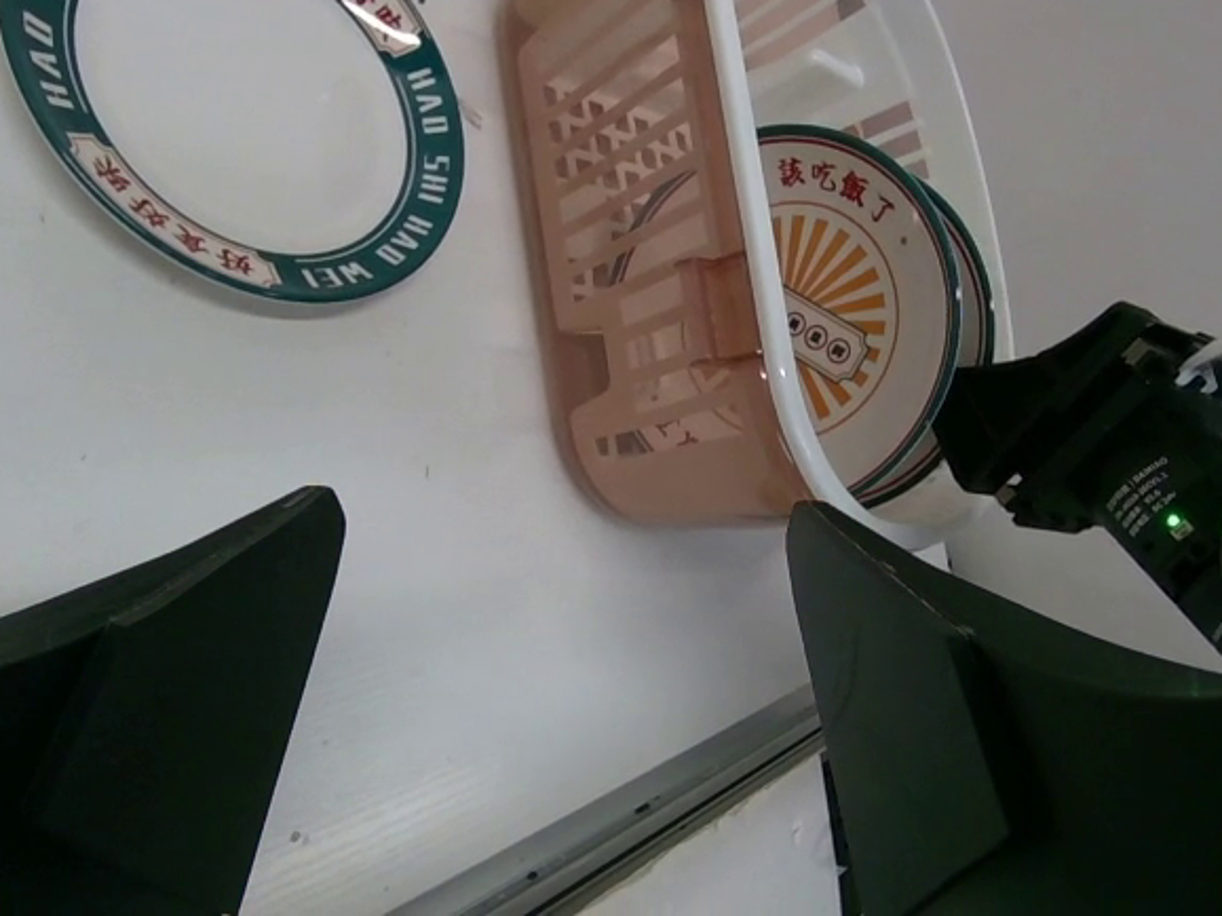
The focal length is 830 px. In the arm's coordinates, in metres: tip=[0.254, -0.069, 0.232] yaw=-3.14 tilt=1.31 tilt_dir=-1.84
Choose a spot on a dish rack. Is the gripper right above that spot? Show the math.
Dish rack: at (670, 28)
Where the gripper would land: (142, 591)
Error right in the image ≈ 0.137 m
Error up in the image ≈ 0.253 m
Image right, in the arm's axes = (cos(yaw), sin(yaw)) = (cos(-3.14), sin(-3.14)) = (-1.000, -0.002)
Image up, in the arm's axes = (-sin(yaw), cos(yaw)) = (0.002, -1.000)
Move = error right · image right + error up · image up = 0.137 · (-1.000, -0.002) + 0.253 · (0.002, -1.000) = (-0.136, -0.253) m
Target = tip + move = (0.254, -0.069) + (-0.136, -0.253) = (0.118, -0.322) m
Length of the move = √((-0.136)² + (-0.253)²) = 0.287 m
Lined up (within 0.02 m)? 0.287 ≥ 0.02, so no
